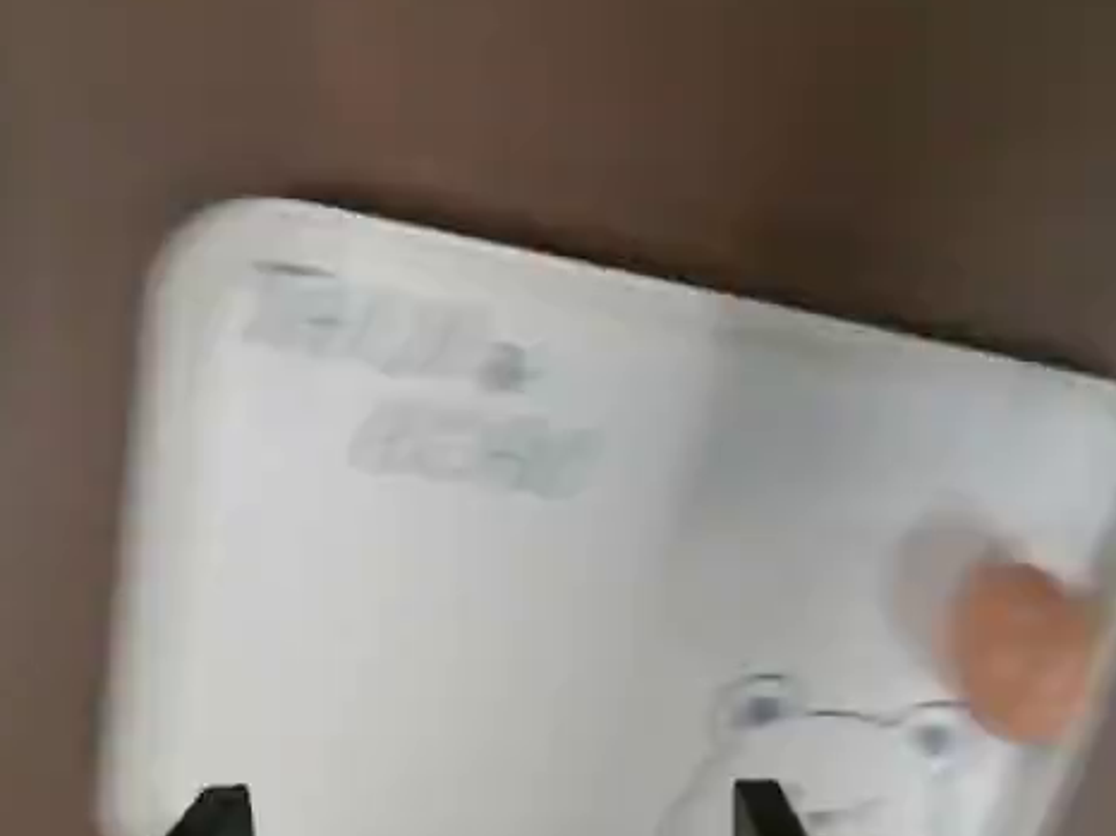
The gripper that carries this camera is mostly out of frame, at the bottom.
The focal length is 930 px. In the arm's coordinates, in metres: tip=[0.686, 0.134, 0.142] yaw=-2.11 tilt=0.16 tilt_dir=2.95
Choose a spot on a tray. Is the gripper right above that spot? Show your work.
Tray: pixel (504, 588)
Going straight down, the gripper lands at: (501, 535)
Error right in the image ≈ 0.000 m
Error up in the image ≈ -0.018 m
Image right, in the arm's axes = (cos(yaw), sin(yaw)) = (cos(-2.11), sin(-2.11)) = (-0.513, -0.858)
Image up, in the arm's axes = (-sin(yaw), cos(yaw)) = (0.858, -0.513)
Move = error right × image right + error up × image up = 0.000 × (-0.513, -0.858) + (-0.018) × (0.858, -0.513) = (-0.015, 0.009) m
Goal = tip + move = (0.686, 0.134) + (-0.015, 0.009) = (0.671, 0.143) m
Distance to move = √((-0.015)² + 0.009²) = 0.017 m
Lined up (within 0.02 m)? 0.017 < 0.02, so yes
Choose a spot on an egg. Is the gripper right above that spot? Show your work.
Egg: pixel (1016, 643)
Going straight down, the gripper lands at: (501, 535)
Error right in the image ≈ 0.154 m
Error up in the image ≈ -0.030 m
Image right, in the arm's axes = (cos(yaw), sin(yaw)) = (cos(-2.11), sin(-2.11)) = (-0.513, -0.858)
Image up, in the arm's axes = (-sin(yaw), cos(yaw)) = (0.858, -0.513)
Move = error right × image right + error up × image up = 0.154 × (-0.513, -0.858) + (-0.030) × (0.858, -0.513) = (-0.105, -0.117) m
Goal = tip + move = (0.686, 0.134) + (-0.105, -0.117) = (0.581, 0.017) m
Distance to move = √((-0.105)² + (-0.117)²) = 0.157 m
Lined up (within 0.02 m)? 0.157 ≥ 0.02, so no
